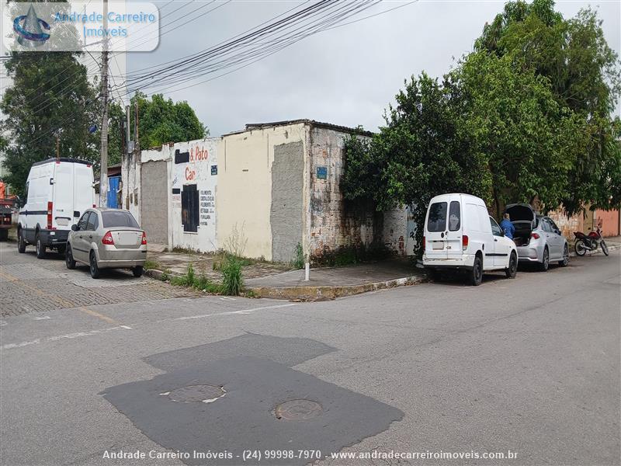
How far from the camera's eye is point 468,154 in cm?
1455

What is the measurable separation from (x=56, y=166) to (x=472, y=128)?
1377 centimetres

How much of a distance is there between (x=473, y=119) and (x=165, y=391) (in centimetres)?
1310

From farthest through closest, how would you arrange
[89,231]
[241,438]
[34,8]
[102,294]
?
1. [34,8]
2. [89,231]
3. [102,294]
4. [241,438]

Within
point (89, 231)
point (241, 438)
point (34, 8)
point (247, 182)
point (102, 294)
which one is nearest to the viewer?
point (241, 438)

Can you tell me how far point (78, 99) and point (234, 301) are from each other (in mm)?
29903

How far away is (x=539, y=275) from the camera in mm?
15445

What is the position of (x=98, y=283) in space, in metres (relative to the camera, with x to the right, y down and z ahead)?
(-5.35, 1.27, 12.59)

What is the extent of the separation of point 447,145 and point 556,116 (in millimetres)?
6637

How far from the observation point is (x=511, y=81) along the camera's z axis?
54.7ft

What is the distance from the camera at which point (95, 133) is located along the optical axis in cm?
3591

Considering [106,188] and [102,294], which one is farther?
[106,188]

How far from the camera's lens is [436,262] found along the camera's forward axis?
43.0ft

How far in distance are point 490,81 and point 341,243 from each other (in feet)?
24.6

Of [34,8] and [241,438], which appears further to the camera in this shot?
[34,8]

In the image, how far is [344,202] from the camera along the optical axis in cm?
1548

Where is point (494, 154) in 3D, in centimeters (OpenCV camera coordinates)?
(623, -267, 1689)

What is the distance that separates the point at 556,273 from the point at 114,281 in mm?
13271

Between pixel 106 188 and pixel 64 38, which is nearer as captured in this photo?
pixel 106 188

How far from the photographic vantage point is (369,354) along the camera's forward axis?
6.18 meters

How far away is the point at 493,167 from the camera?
1772 centimetres

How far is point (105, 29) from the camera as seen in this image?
18797 mm

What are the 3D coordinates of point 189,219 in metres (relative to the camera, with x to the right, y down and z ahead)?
(-4.67, -0.53, 19.28)
